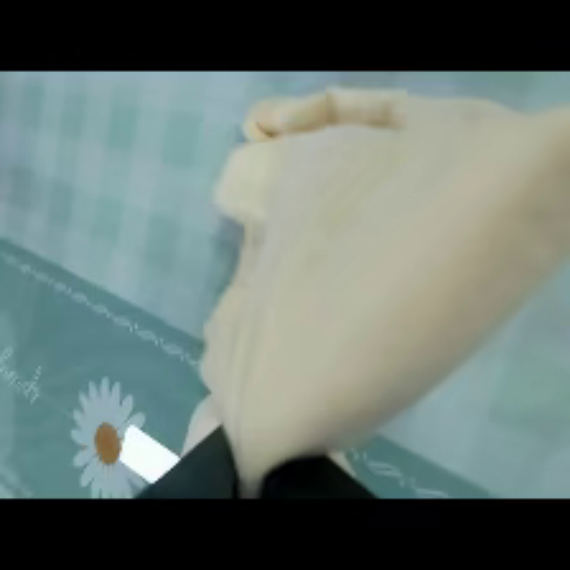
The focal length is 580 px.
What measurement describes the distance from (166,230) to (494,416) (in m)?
0.290

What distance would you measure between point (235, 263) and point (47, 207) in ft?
0.888

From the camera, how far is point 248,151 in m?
0.410

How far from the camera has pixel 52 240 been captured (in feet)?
1.976

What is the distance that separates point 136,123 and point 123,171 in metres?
0.044

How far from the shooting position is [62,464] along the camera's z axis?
1.990ft

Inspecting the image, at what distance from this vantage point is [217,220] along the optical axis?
44.6cm

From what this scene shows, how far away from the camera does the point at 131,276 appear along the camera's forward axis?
523 mm

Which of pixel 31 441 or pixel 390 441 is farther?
pixel 31 441

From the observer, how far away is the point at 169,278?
489 mm

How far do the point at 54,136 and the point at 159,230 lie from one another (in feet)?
0.612

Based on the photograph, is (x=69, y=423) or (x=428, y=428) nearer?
(x=428, y=428)

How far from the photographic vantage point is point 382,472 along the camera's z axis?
14.61 inches

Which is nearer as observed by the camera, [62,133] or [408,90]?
[408,90]

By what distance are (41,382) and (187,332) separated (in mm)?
232

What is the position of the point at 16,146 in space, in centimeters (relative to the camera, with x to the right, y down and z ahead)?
(-25.1, -18.5, 63.5)

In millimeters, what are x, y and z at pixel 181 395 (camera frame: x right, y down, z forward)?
(-55, 66, 489)

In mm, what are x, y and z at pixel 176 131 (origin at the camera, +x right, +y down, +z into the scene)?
(-57, -149, 468)

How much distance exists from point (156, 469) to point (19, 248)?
301 mm

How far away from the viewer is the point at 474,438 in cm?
33.6

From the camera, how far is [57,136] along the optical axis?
23.00 inches
